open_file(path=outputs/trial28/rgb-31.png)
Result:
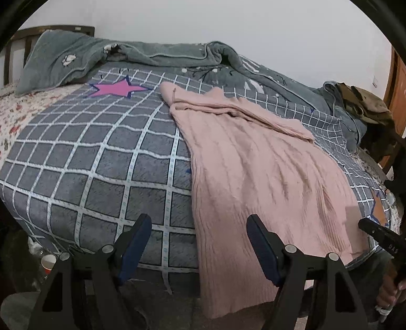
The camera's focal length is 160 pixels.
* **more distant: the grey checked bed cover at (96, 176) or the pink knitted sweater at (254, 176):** the pink knitted sweater
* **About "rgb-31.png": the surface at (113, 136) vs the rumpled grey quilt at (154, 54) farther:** the rumpled grey quilt at (154, 54)
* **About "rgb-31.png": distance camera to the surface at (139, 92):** 344 millimetres
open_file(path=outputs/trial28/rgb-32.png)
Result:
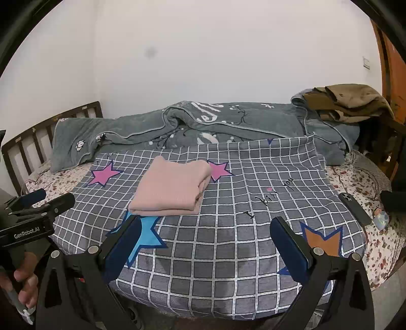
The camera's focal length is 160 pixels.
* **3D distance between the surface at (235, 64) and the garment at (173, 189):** 876 millimetres
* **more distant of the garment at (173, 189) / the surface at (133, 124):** the surface at (133, 124)
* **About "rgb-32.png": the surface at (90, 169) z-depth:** 595 millimetres
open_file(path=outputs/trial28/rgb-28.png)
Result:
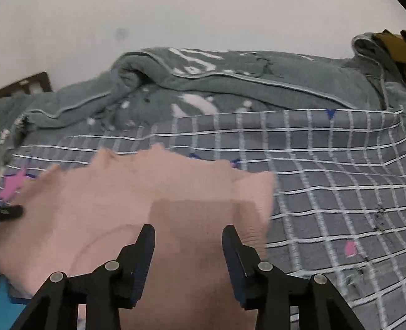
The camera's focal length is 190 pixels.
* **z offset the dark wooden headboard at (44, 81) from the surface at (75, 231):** 627 millimetres
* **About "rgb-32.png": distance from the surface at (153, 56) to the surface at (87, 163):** 832 millimetres
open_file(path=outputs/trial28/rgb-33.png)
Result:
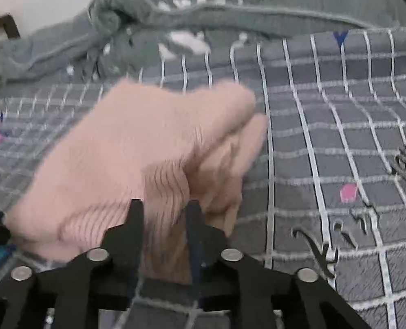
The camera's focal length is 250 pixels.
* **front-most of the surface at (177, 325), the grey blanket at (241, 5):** the surface at (177, 325)
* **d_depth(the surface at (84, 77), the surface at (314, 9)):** 154 millimetres
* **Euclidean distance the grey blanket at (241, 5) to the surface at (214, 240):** 409 millimetres
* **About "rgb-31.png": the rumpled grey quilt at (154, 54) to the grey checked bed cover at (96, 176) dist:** 522 millimetres
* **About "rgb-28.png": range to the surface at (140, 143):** 375 millimetres
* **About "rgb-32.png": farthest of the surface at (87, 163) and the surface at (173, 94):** the surface at (173, 94)
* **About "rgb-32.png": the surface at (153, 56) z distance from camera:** 835 millimetres
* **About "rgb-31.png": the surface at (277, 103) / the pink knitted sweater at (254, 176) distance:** 499 millimetres
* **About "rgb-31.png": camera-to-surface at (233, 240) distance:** 129 millimetres
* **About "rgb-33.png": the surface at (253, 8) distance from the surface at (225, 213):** 348 millimetres
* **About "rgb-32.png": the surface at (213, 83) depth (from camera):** 893 millimetres
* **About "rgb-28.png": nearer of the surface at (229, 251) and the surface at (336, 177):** the surface at (229, 251)
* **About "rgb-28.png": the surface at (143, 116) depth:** 392 millimetres
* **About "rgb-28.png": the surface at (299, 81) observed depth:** 331 millimetres
